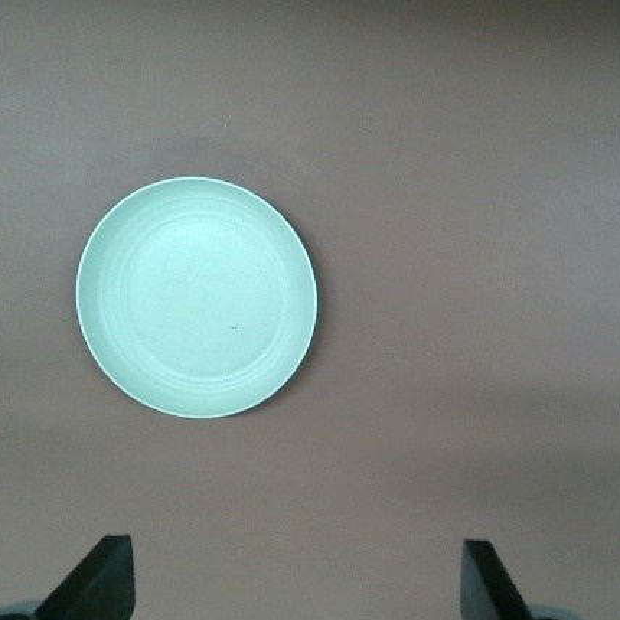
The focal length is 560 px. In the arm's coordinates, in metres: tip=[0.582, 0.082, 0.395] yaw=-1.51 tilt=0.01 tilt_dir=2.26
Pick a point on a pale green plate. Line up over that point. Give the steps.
Pale green plate: pixel (196, 287)
Going straight down, the gripper lands at: (329, 359)
Gap right in the image ~ -0.128 m
Gap up in the image ~ 0.073 m
Image right, in the arm's axes = (cos(yaw), sin(yaw)) = (cos(-1.51), sin(-1.51)) = (0.061, -0.998)
Image up, in the arm's axes = (-sin(yaw), cos(yaw)) = (0.998, 0.061)
Move = gap right * image right + gap up * image up = -0.128 * (0.061, -0.998) + 0.073 * (0.998, 0.061) = (0.065, 0.132) m
Target = tip + move = (0.582, 0.082) + (0.065, 0.132) = (0.647, 0.214) m
Length of the move = sqrt(0.065**2 + 0.132**2) = 0.147 m
Lined up to begin with (within 0.02 m)? 0.147 >= 0.02, so no
